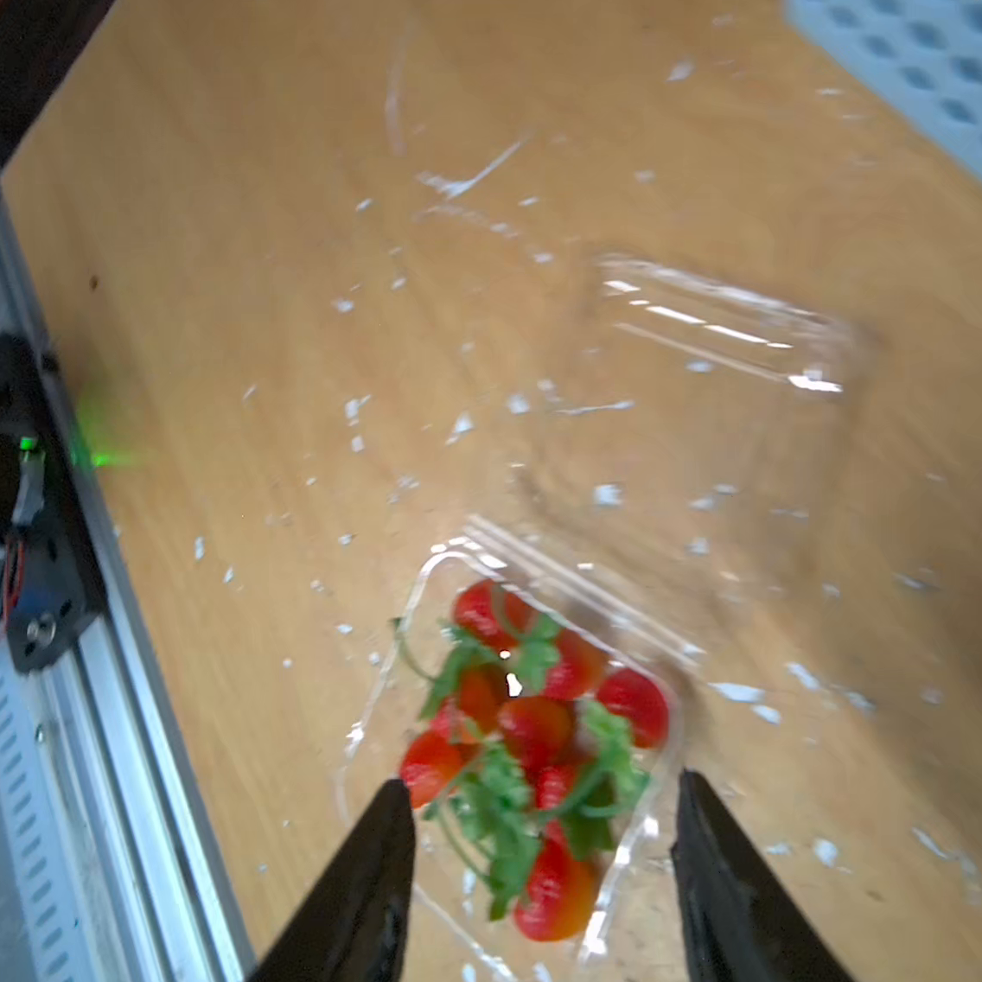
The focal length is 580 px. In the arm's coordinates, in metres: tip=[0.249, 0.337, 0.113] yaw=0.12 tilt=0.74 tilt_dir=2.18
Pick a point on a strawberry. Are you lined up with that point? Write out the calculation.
Strawberry: at (630, 691)
Spot straight below the gripper: (647, 703)
Gap right in the image ≈ -0.006 m
Gap up in the image ≈ 0.003 m
Image right, in the arm's axes = (cos(yaw), sin(yaw)) = (cos(0.12), sin(0.12)) = (0.993, 0.120)
Image up, in the arm's axes = (-sin(yaw), cos(yaw)) = (-0.120, 0.993)
Move = gap right × image right + gap up × image up = -0.006 × (0.993, 0.120) + 0.003 × (-0.120, 0.993) = (-0.006, 0.002) m
Target = tip + move = (0.249, 0.337) + (-0.006, 0.002) = (0.243, 0.339) m
Distance to move = √((-0.006)² + 0.002²) = 0.006 m
Lined up (within 0.02 m)? 0.006 < 0.02, so yes
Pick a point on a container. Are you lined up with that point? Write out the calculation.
Container: at (647, 519)
Spot straight below the gripper: (647, 703)
Gap right in the image ≈ 0.000 m
Gap up in the image ≈ 0.055 m
Image right, in the arm's axes = (cos(yaw), sin(yaw)) = (cos(0.12), sin(0.12)) = (0.993, 0.120)
Image up, in the arm's axes = (-sin(yaw), cos(yaw)) = (-0.120, 0.993)
Move = gap right × image right + gap up × image up = 0.000 × (0.993, 0.120) + 0.055 × (-0.120, 0.993) = (-0.007, 0.055) m
Target = tip + move = (0.249, 0.337) + (-0.007, 0.055) = (0.242, 0.392) m
Distance to move = √((-0.007)² + 0.055²) = 0.055 m
Lined up (within 0.02 m)? 0.055 ≥ 0.02, so no
